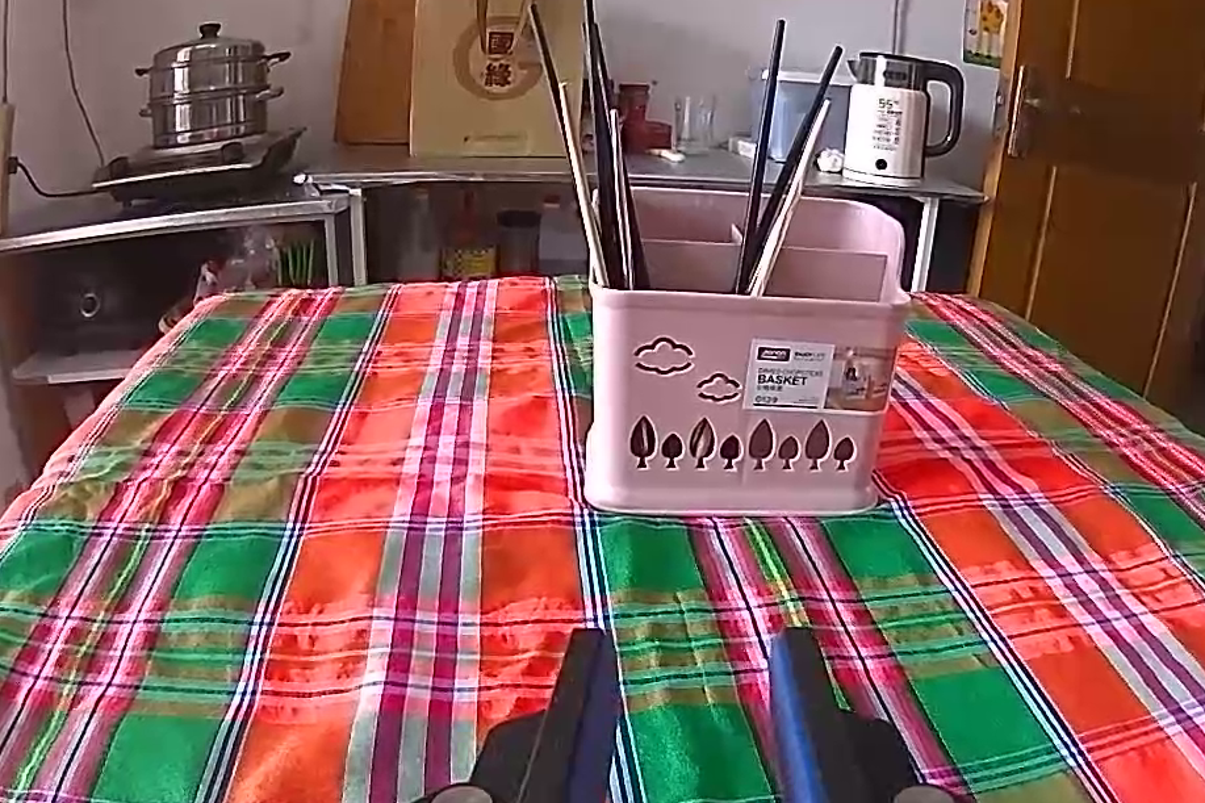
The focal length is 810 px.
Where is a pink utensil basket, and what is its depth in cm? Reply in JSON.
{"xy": [727, 404], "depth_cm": 37.0}
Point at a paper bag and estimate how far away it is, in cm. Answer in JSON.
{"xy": [480, 95], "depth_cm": 129.2}
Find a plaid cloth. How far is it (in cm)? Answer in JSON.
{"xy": [318, 546], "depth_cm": 33.0}
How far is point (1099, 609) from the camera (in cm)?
33.5
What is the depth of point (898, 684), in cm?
29.1
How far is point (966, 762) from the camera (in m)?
0.255
